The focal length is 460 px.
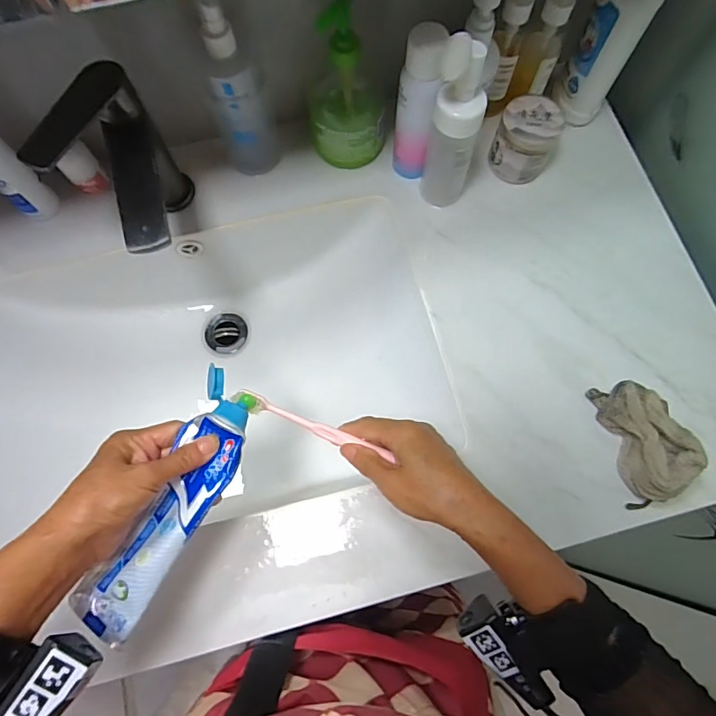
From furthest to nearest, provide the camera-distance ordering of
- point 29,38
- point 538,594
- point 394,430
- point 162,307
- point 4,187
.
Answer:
point 162,307, point 4,187, point 29,38, point 394,430, point 538,594

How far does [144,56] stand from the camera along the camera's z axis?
0.493m

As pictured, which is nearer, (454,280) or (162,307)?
(454,280)

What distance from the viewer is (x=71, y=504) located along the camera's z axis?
0.297m

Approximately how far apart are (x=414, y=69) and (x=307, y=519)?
1.409 feet

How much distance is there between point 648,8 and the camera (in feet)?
1.447

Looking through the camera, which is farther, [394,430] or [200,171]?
[200,171]

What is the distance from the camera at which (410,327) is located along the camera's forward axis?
20.50 inches

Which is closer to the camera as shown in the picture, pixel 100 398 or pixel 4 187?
pixel 4 187

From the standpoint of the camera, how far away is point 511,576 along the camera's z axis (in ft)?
0.975

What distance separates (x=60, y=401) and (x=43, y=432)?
3.9 cm

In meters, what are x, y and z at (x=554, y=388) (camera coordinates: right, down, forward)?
(0.199, 0.030, 0.469)

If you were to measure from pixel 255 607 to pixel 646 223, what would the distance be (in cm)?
57.1

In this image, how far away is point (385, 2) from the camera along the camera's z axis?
450 millimetres

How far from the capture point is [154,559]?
13.11 inches

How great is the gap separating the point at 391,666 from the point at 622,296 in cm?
43.3

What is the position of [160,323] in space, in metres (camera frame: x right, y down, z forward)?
(-0.259, -0.045, 0.608)

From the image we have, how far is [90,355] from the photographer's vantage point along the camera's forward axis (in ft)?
1.846

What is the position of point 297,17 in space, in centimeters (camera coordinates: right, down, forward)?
(-6.1, -34.3, 46.7)

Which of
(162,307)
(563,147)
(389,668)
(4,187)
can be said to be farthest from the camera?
(162,307)

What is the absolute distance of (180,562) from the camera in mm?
433

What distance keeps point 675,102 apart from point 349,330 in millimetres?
438

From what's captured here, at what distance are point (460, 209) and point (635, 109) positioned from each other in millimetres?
248
